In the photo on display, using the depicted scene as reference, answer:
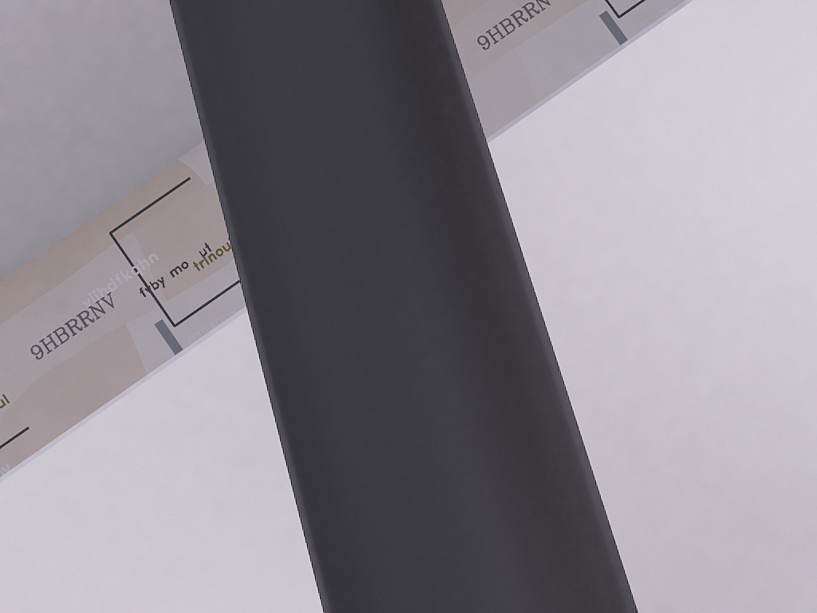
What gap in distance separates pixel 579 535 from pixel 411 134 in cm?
11.0

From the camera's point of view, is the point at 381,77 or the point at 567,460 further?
the point at 381,77

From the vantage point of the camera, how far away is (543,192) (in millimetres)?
654

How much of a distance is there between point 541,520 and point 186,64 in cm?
17.3

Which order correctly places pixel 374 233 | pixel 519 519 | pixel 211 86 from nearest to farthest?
pixel 519 519 < pixel 374 233 < pixel 211 86

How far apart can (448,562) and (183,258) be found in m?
1.001

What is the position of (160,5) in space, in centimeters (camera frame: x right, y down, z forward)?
(-14.4, -17.5, 105.2)

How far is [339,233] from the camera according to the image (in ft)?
1.463

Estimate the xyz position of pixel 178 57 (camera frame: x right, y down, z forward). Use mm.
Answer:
(-148, -160, 1166)

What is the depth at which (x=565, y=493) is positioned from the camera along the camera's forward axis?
429 millimetres

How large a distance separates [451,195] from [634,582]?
235 millimetres

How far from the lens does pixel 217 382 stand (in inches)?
25.52

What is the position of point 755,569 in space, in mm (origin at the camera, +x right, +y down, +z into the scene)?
(123, 93, 640)

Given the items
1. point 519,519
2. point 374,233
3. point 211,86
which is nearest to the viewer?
point 519,519

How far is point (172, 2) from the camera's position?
0.510m

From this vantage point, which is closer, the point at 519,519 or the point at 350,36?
the point at 519,519

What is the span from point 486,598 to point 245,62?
0.512 feet

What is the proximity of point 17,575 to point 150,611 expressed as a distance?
0.049 meters

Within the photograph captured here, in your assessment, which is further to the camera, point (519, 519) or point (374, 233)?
point (374, 233)

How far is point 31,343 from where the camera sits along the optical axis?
138.7cm

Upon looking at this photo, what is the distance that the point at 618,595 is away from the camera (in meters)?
0.425

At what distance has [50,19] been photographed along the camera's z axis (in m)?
0.961

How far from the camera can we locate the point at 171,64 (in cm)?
116.8
